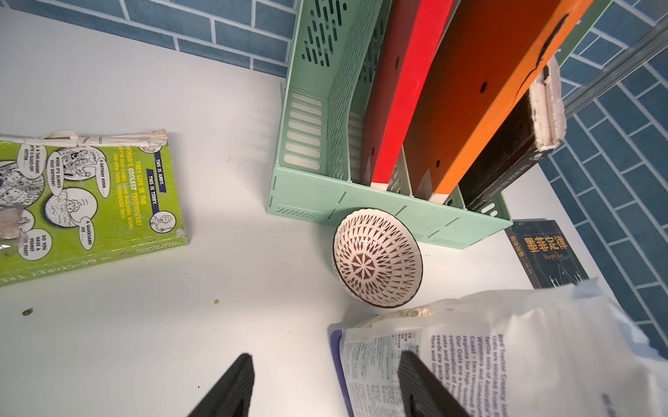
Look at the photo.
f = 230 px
Estimate how much forward motion is left before the fingertips come level with the small round patterned ceramic bowl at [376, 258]. In cm, please. Answer: 20 cm
sideways move needed to align with the small round patterned ceramic bowl, in cm? Answer: Right: 7 cm
